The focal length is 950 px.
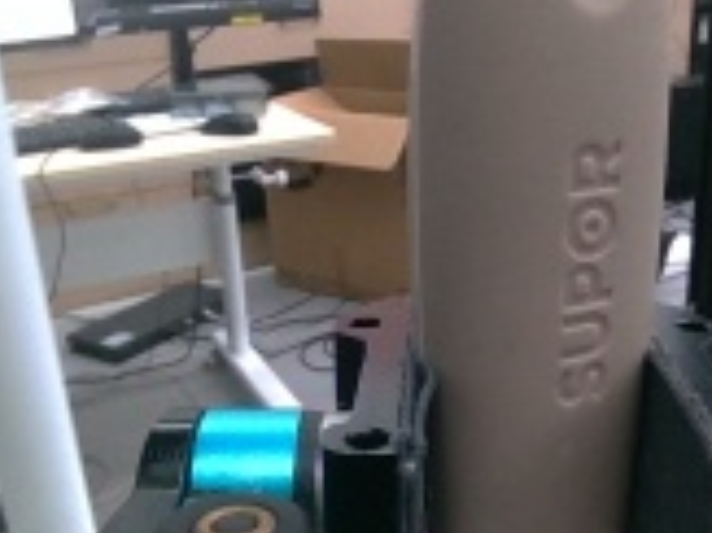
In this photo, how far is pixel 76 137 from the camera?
1.687 m

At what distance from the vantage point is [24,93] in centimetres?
235.8

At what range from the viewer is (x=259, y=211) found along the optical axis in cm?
288.1

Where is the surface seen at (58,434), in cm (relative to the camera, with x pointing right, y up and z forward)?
(-6.7, -3.9, 22.1)

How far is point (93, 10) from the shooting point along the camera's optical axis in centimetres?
185.5

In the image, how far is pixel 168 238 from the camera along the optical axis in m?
2.100

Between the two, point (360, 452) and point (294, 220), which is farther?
point (294, 220)

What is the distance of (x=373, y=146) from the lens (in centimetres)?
236.5

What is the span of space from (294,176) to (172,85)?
63.0 centimetres

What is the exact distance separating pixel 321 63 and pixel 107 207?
100.0 centimetres

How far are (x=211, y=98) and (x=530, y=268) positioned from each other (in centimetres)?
188.1

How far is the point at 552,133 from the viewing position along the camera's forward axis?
0.076 metres

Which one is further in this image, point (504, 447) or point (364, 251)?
point (364, 251)

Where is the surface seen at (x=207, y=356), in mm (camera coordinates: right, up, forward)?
(-360, -224, 2368)

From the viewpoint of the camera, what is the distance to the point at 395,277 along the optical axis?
256.5cm

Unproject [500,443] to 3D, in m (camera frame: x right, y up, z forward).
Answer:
(0.013, -0.016, 0.085)

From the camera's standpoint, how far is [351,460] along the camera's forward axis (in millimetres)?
76

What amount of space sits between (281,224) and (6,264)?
2.549 meters

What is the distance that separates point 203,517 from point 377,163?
2.296m

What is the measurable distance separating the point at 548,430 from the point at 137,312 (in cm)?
257.2
